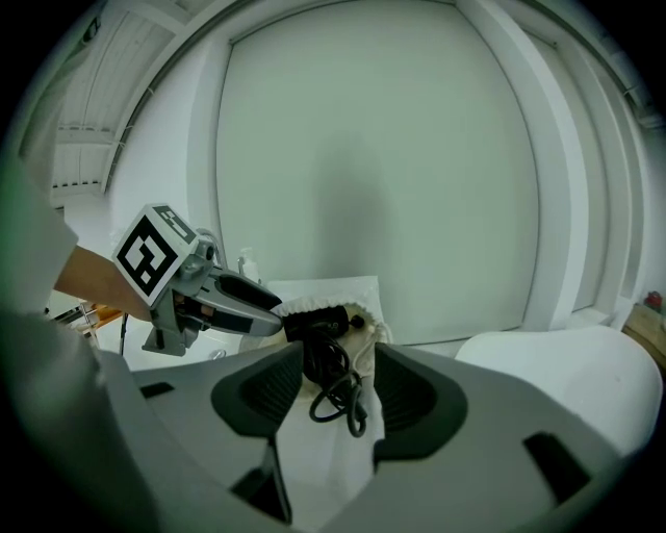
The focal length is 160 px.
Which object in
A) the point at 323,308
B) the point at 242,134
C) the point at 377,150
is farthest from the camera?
the point at 242,134

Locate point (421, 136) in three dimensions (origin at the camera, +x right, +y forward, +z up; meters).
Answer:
(0.323, 0.443, 0.482)

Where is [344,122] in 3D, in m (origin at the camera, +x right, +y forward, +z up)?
(0.037, 0.485, 0.561)

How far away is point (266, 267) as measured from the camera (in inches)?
27.81

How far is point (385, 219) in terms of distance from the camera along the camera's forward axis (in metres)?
0.55

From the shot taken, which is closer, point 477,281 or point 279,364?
point 279,364

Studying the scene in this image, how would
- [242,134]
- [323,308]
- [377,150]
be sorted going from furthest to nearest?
[242,134]
[377,150]
[323,308]

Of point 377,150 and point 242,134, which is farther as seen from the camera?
point 242,134

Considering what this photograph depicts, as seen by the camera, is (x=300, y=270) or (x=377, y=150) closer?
(x=377, y=150)

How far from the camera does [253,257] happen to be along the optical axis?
1.556ft

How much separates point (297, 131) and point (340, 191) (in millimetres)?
334

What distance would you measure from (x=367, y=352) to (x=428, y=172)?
2.016 ft

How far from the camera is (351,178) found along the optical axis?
1.772ft

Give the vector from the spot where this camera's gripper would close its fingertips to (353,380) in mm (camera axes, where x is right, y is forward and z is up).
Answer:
(28, 54, -81)

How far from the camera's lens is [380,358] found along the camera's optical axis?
0.10 meters

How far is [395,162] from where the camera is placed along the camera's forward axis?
49.1 cm

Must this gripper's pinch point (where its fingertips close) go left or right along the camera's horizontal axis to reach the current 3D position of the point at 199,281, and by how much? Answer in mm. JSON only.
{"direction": "left", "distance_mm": 135}

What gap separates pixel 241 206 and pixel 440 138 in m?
0.90

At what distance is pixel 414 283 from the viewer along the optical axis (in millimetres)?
585

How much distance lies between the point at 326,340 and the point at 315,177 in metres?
0.58

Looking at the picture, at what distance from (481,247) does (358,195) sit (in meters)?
0.54

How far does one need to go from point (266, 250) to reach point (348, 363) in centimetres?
63.7

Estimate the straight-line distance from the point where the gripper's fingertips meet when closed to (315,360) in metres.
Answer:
0.10

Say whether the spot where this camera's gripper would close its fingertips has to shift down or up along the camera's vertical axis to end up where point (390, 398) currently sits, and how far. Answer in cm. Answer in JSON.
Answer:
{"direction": "down", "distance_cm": 3.2}

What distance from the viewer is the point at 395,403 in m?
0.07

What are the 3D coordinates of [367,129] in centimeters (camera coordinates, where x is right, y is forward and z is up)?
(12.3, 47.8, 51.7)

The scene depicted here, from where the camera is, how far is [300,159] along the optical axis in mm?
559
